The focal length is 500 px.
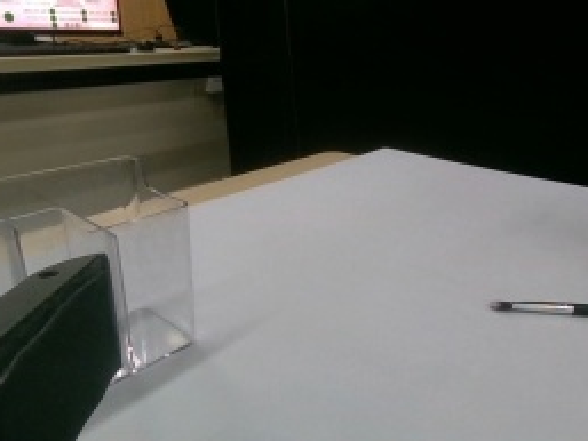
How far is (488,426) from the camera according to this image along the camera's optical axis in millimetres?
231

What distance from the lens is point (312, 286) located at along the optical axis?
1.172 ft

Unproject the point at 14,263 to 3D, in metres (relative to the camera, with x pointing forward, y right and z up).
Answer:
(0.203, -0.113, -0.018)

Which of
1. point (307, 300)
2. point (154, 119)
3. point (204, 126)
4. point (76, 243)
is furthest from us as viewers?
point (204, 126)

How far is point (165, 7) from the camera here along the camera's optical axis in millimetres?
2195

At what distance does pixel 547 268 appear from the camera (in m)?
0.389

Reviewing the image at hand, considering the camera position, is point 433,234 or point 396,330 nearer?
point 396,330

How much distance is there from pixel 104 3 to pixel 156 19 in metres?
0.374

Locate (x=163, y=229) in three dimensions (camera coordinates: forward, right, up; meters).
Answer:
(0.253, -0.066, -0.005)

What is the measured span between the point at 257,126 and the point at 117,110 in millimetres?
480

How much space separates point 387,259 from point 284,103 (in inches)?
51.17

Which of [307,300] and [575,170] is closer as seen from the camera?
[307,300]

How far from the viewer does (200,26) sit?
216.6 cm

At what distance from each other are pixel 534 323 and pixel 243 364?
0.189 metres

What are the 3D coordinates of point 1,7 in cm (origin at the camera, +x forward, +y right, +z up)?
(160.3, -91.9, 66.9)

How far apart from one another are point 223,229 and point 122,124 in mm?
1395

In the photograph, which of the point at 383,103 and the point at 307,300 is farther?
the point at 383,103

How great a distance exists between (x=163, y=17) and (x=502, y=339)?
223.8 centimetres

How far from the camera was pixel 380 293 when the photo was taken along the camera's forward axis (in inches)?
13.73

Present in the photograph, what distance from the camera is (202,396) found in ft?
0.820

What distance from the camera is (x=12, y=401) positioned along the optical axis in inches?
2.41

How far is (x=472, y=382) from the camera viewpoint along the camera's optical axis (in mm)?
261

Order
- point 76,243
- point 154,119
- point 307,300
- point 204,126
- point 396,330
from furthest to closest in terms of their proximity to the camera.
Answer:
point 204,126
point 154,119
point 307,300
point 396,330
point 76,243
